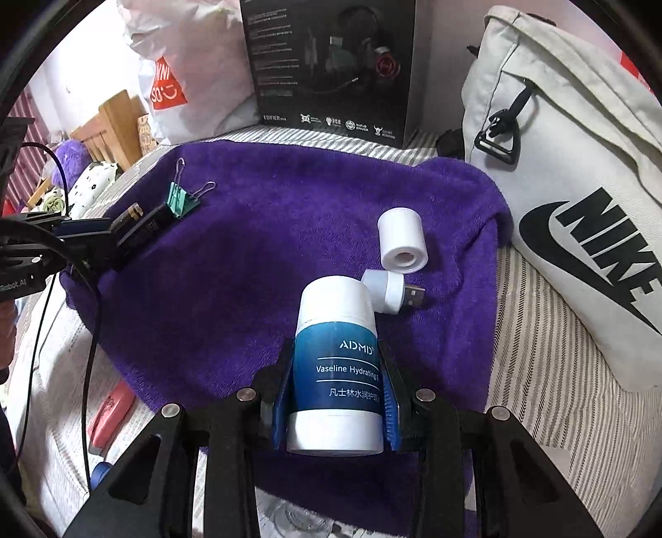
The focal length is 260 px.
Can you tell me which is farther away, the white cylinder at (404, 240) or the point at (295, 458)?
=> the white cylinder at (404, 240)
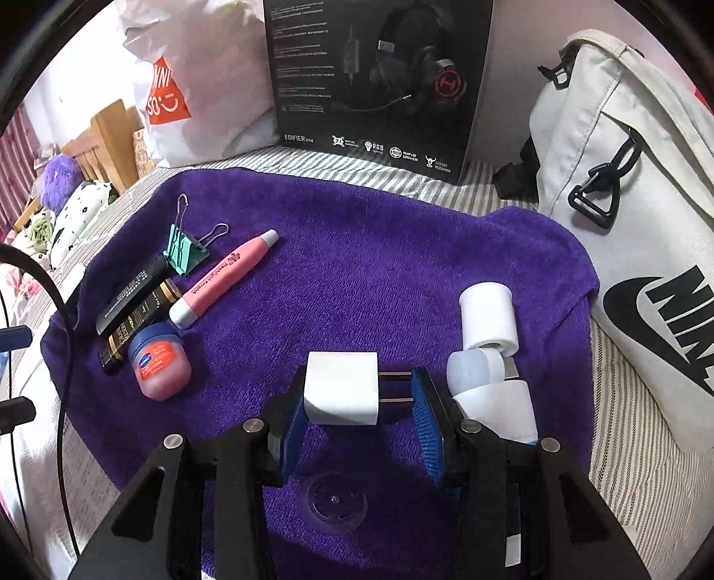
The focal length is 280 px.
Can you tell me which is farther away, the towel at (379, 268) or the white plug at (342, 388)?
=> the towel
